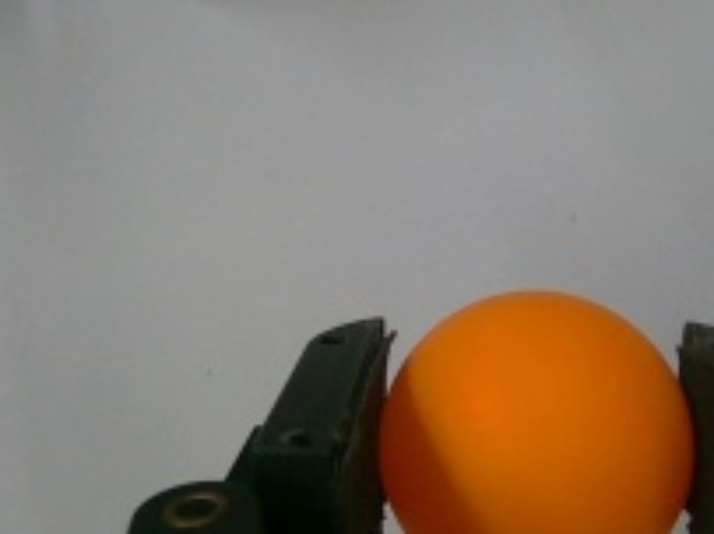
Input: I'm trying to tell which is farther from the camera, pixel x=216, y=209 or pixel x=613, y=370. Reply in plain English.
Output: Pixel x=216, y=209 lies farther out.
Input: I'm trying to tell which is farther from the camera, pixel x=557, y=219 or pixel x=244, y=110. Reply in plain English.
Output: Pixel x=244, y=110 lies farther out.
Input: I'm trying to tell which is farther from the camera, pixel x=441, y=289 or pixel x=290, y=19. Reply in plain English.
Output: Pixel x=290, y=19 lies farther out.
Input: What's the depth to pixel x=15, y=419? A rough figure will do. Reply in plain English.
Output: Its depth is about 26 centimetres.
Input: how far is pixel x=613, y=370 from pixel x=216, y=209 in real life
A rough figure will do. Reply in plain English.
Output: Close to 21 centimetres.
